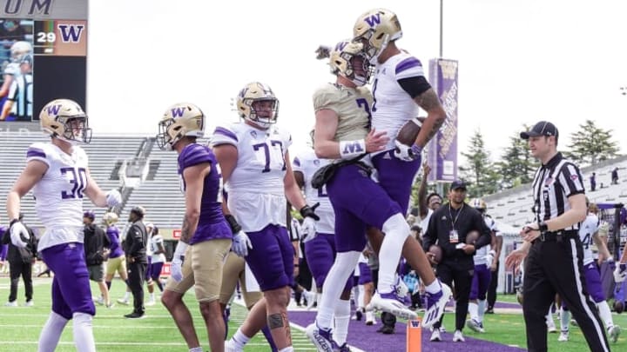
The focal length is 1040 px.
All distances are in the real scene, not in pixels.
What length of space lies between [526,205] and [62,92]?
95.5 feet

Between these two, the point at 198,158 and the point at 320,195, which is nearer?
the point at 198,158

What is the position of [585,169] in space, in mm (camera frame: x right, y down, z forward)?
(15210, -341, 57938)

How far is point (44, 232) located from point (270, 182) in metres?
1.69

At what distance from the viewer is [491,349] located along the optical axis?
11750 millimetres

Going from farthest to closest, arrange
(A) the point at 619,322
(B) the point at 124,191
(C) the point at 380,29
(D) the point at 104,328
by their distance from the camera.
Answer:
(B) the point at 124,191, (A) the point at 619,322, (D) the point at 104,328, (C) the point at 380,29

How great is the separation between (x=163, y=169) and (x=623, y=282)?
1880 inches

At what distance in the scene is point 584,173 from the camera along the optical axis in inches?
2235

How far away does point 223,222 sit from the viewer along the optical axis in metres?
7.57

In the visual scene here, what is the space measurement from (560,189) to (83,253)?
11.8 ft

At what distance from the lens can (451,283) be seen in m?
13.4

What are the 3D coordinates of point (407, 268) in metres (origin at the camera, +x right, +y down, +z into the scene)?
(1.87, 1.87, 20.75)

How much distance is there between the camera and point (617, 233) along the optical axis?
24344 millimetres

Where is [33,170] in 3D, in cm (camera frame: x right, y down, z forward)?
(-201, -4, 743)

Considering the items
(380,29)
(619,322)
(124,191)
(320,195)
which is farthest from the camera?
(124,191)

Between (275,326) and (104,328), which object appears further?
(104,328)

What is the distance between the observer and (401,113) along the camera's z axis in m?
6.84

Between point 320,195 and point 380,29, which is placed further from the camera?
point 320,195

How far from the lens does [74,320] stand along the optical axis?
7305mm

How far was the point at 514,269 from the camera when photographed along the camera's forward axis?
28.5 ft

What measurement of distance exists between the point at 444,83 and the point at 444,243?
1626 cm

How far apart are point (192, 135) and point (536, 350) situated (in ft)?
10.2

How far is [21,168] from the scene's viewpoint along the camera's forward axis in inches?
2383
